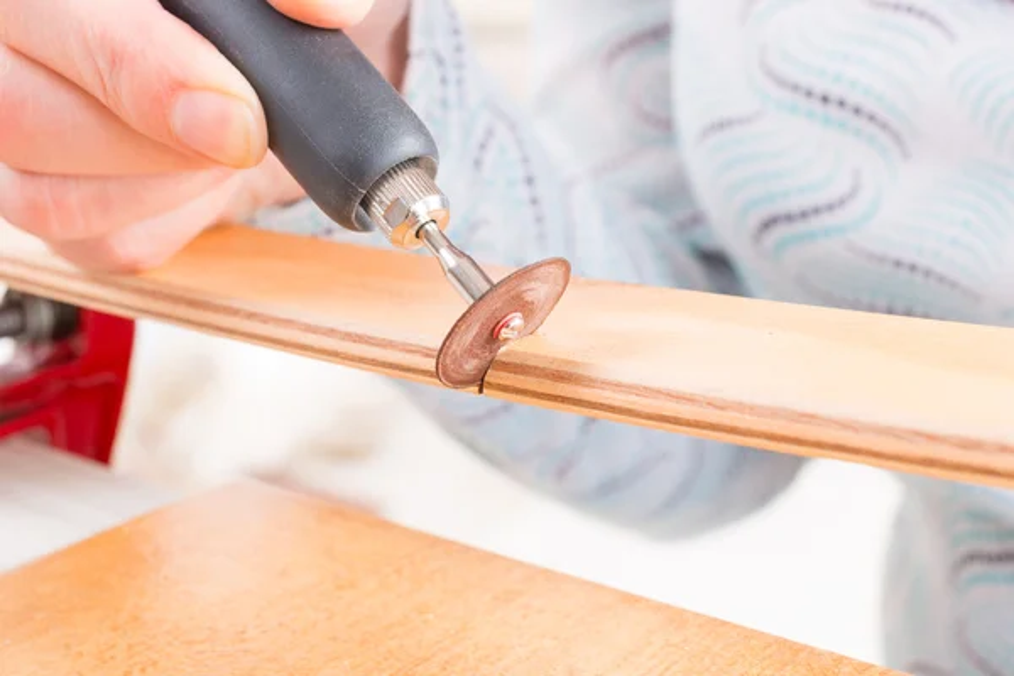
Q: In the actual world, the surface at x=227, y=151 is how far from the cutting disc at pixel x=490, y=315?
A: 48 millimeters
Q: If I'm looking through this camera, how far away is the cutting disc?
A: 210 millimeters
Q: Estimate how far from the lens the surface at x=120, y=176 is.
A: 248 millimeters
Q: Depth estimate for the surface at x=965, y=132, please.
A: 302 millimeters
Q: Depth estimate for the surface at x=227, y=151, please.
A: 228 millimeters
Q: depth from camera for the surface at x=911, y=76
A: 307 millimeters
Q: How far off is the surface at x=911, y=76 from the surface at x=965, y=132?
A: 15 millimeters
